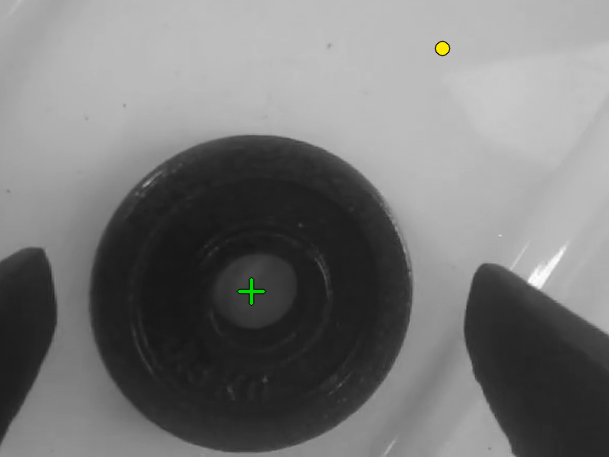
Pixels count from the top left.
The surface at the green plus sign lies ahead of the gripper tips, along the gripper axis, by 1 inch.
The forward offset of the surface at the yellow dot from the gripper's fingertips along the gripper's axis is 2 inches.
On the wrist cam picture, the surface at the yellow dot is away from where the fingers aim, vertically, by 2 inches up.
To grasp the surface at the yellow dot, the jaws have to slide right.
